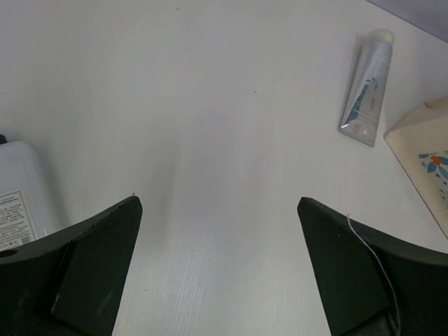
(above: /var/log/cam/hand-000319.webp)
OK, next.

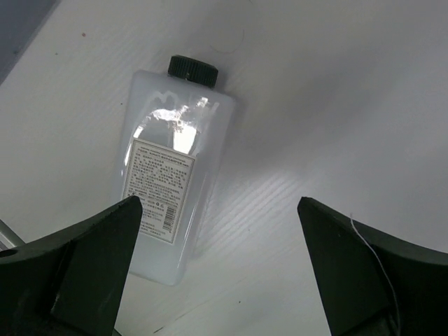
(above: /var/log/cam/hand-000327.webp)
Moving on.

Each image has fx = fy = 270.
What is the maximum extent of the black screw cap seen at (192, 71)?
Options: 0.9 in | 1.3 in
1.3 in
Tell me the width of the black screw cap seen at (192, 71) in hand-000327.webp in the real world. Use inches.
0.6 in
